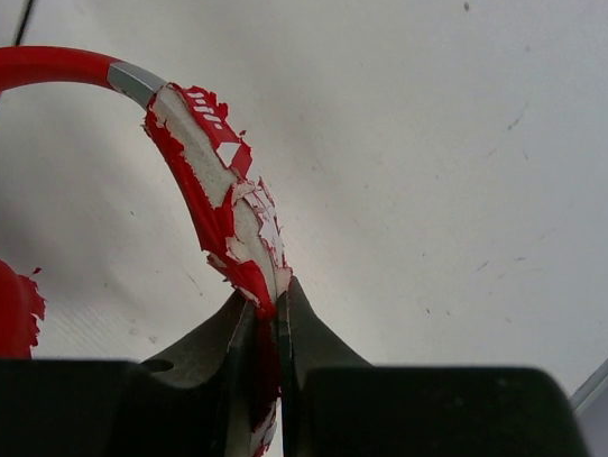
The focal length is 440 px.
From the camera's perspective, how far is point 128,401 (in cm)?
3.2

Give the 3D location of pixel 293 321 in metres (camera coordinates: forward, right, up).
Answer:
(0.098, -0.002, -0.021)

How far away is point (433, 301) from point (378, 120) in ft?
0.551

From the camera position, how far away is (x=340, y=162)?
36.1cm

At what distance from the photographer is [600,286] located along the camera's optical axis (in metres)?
0.464

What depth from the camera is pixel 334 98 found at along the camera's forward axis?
1.164ft

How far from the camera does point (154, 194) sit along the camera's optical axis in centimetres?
31.6

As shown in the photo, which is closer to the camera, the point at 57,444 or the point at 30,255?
the point at 57,444

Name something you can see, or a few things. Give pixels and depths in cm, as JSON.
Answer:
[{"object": "headband", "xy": [218, 173], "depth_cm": 11.4}]

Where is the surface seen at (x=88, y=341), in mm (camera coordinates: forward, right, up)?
(309, -156, -82)

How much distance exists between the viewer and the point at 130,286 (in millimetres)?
316

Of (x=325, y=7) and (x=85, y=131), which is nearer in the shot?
(x=85, y=131)

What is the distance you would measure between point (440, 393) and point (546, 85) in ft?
1.539

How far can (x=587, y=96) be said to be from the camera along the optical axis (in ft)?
1.436

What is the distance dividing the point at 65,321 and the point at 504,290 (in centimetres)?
38.1

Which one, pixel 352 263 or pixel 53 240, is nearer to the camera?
pixel 53 240

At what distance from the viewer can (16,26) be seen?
281 millimetres

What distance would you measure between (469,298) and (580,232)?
0.472 ft
